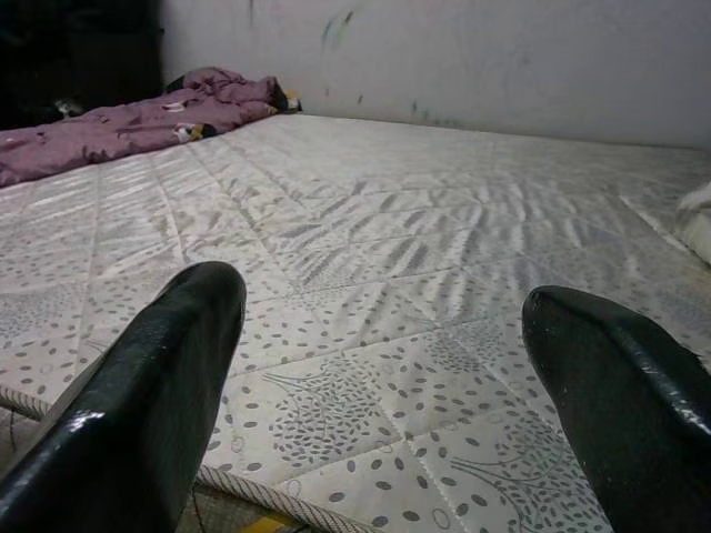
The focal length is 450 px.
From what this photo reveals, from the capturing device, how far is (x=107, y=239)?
22.28 inches

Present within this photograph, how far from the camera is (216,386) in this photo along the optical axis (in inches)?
3.44

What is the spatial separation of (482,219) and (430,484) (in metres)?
0.481

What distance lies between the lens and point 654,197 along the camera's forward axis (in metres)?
0.831

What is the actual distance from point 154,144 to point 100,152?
135mm

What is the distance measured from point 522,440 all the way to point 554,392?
0.771ft

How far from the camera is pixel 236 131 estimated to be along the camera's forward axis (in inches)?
49.28

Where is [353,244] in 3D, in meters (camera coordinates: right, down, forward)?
(-0.003, -0.024, 0.570)

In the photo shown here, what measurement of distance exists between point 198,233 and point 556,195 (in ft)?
1.991

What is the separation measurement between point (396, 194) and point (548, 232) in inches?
9.90

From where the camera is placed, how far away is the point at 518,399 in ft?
1.085

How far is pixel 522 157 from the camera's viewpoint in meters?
1.089

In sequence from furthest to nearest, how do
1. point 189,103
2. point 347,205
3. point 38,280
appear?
point 189,103 > point 347,205 > point 38,280

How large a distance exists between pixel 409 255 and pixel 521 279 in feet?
0.433

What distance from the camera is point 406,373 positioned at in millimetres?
352

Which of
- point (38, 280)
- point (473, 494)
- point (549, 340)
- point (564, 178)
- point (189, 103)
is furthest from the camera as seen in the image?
point (189, 103)

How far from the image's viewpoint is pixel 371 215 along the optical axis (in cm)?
67.0

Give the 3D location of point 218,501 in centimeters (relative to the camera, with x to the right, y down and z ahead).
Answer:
(-7.9, 13.6, 25.7)

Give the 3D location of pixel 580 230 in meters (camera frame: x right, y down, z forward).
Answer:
(0.330, -0.049, 0.659)

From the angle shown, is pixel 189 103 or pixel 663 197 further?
pixel 189 103

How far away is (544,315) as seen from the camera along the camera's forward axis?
0.094m

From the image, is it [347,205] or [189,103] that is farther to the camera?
[189,103]

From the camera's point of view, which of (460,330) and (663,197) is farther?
(663,197)
